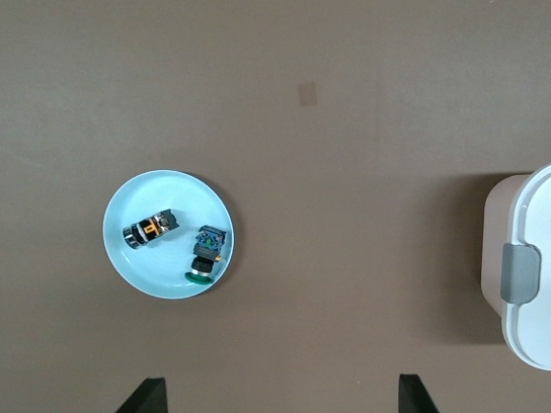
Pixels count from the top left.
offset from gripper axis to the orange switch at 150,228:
Left 206 mm, up 39 mm.
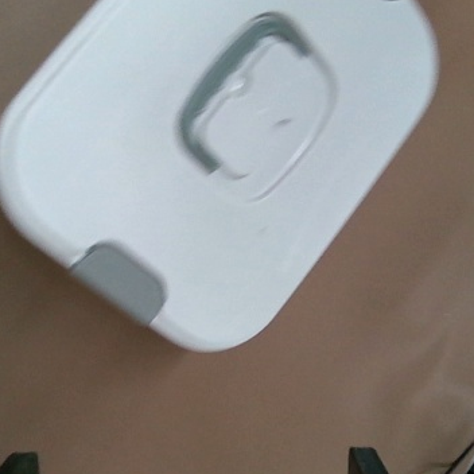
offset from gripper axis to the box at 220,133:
Right 3 mm, up 132 mm.
